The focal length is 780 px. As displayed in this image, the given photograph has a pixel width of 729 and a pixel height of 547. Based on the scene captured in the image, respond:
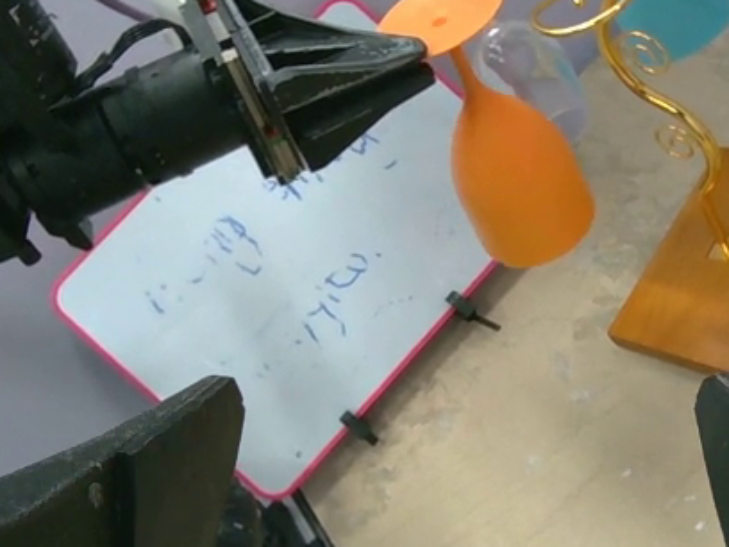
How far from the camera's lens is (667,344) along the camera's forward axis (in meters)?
0.587

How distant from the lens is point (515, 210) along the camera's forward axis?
46.8cm

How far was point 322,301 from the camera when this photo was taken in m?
0.755

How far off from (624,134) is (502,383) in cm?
30.2

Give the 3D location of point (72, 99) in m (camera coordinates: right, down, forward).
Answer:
(-0.136, -0.082, 0.394)

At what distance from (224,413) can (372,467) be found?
0.612 m

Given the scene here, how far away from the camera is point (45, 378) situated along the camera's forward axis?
0.842 m

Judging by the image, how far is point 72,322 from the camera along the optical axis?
76.4 cm

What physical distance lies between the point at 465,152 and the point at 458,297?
296 mm

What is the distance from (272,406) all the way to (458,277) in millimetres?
214

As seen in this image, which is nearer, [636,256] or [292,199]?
[636,256]

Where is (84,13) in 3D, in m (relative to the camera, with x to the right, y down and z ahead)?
(-0.239, -0.225, 0.723)

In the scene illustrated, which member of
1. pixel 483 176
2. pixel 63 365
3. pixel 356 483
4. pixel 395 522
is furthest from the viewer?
pixel 63 365

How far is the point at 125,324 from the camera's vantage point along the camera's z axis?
762 mm

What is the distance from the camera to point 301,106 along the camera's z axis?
0.386 meters

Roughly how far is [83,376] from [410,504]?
389mm

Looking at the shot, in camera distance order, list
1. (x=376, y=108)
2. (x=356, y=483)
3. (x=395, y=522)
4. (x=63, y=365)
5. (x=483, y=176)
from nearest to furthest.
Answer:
(x=376, y=108) < (x=483, y=176) < (x=395, y=522) < (x=356, y=483) < (x=63, y=365)

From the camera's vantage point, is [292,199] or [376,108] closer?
[376,108]

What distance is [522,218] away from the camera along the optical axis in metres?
0.471

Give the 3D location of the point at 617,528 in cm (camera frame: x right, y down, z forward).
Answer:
(18.6, 18.8, 54.5)

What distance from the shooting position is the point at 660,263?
2.092 feet

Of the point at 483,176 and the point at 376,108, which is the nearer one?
the point at 376,108
